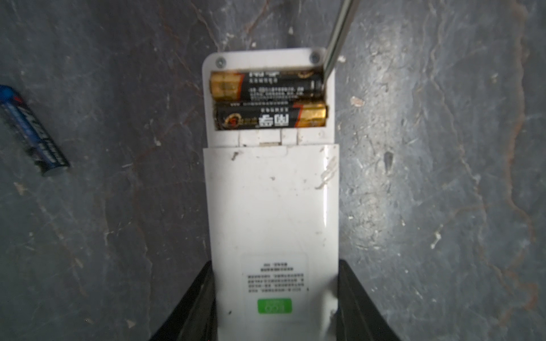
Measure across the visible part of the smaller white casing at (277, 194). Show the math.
Real span ≈ 5.4 cm
Edge pixels: (207, 196), (338, 194)
Span in pixels = sqrt((338 - 207)^2 + (196 - 194)^2) = 131 px
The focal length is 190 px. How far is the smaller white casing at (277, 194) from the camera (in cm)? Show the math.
Depth = focal length * real span / span in pixels = 190 * 5.4 / 131 = 7.8 cm
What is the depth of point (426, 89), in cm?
8.6
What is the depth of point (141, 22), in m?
0.087
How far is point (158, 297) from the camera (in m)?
0.105
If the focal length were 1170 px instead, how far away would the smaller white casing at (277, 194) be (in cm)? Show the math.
Depth = focal length * real span / span in pixels = 1170 * 5.4 / 131 = 48.2 cm
